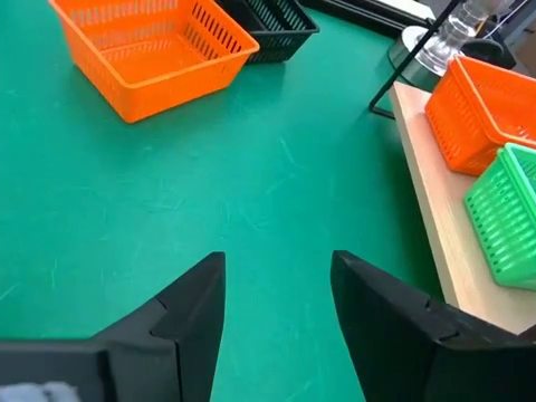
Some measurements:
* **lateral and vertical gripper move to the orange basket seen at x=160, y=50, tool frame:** 97 millimetres to the left, 73 millimetres up
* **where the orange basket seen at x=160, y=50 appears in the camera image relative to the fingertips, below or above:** above
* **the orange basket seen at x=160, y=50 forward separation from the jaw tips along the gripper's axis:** 315 millimetres
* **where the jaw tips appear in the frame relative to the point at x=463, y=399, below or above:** above
